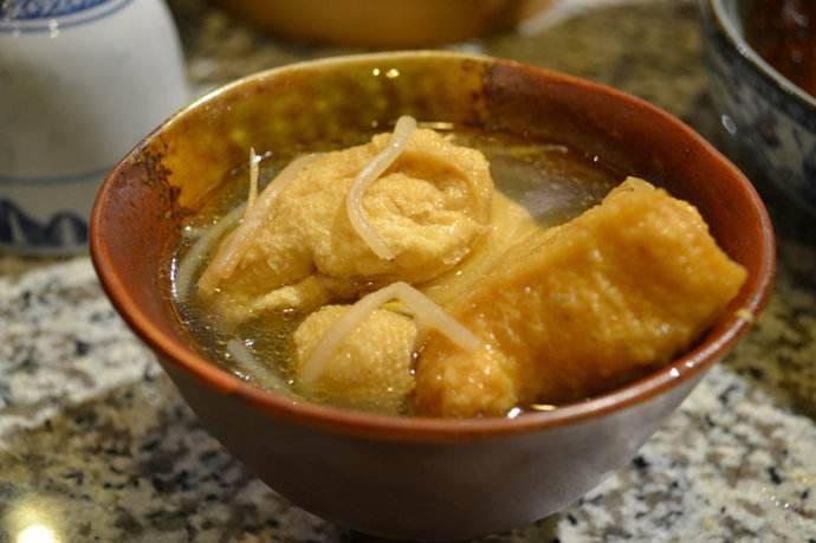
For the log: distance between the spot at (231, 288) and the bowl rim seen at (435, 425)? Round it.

Measured point to point, the spot at (231, 288) and the bowl rim seen at (435, 425) are 0.08 metres apart.

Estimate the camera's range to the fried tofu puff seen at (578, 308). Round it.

Along the camera's viewing axis, the fried tofu puff seen at (578, 308) is 0.26 metres out.

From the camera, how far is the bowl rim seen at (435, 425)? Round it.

In camera coordinates, the bowl rim seen at (435, 425) has a depth of 0.24 metres.

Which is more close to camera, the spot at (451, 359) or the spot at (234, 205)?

In this photo, of the spot at (451, 359) and the spot at (234, 205), the one closer to the camera is the spot at (451, 359).

